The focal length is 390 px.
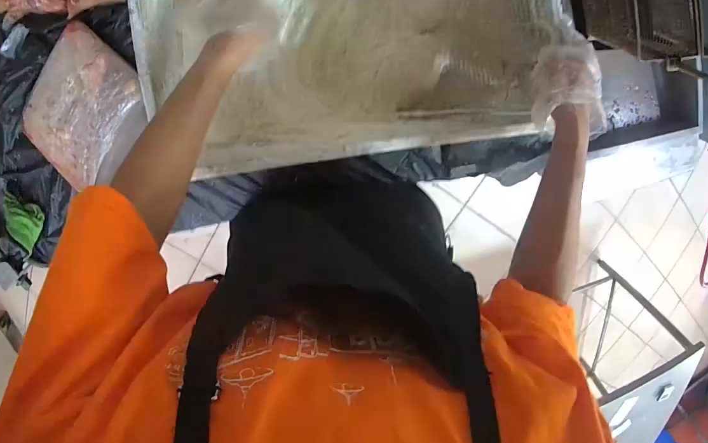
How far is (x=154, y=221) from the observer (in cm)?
32.0

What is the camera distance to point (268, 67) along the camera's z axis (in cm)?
53.0

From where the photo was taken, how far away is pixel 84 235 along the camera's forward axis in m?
0.231

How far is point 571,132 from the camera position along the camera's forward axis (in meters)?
0.372

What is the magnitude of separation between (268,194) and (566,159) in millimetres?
422

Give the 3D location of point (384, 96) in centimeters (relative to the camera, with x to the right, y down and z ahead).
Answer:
(4.3, -16.9, 51.5)

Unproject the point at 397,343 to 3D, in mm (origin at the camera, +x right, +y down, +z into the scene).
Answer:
(32, 87, 270)

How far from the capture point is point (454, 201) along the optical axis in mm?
1509

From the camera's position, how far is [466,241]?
1548 millimetres

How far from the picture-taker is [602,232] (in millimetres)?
1572

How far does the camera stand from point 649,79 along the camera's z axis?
0.608m

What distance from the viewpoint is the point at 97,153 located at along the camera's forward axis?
0.533m

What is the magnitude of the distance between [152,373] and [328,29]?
1.560 ft

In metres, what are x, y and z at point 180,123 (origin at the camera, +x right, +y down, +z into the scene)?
(-0.164, -0.092, 0.338)
